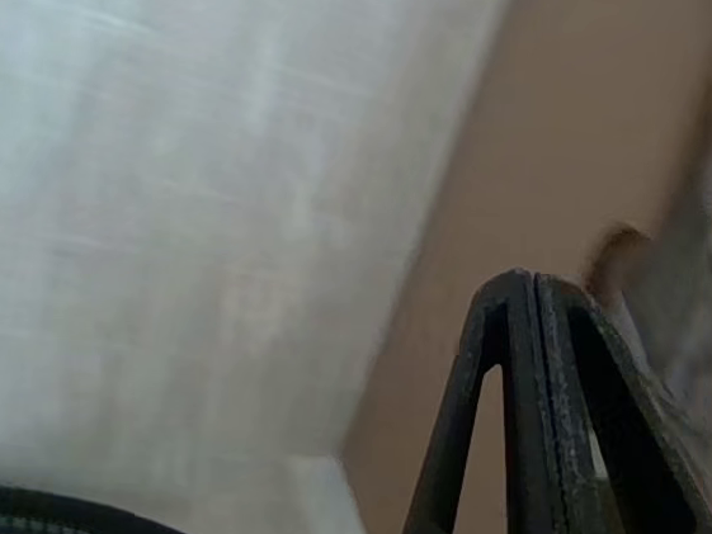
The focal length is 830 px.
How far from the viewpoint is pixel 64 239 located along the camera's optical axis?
30.1 cm

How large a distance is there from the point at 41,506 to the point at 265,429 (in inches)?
3.67

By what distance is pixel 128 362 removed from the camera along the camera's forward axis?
0.328 meters

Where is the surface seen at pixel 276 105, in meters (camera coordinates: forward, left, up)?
(0.304, 0.027, 0.057)

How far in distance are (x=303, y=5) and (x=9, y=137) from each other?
10.5 cm

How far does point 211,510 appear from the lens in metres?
0.377

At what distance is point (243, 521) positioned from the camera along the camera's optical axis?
38.6 centimetres

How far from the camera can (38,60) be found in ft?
0.902

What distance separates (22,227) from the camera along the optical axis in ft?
0.968

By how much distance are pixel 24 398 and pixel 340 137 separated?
15.4 centimetres

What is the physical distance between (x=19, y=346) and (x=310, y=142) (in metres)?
0.129

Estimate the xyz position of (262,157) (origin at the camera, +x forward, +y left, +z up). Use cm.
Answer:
(31.0, 3.3, 3.9)

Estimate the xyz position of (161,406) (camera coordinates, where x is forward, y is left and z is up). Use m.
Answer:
(0.342, 0.078, -0.057)

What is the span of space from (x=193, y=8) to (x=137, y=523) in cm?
20.5

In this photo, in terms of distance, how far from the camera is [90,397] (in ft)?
1.080

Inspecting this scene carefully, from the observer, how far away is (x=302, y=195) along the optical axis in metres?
0.323

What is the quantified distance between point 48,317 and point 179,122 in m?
0.086

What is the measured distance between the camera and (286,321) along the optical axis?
0.343 metres
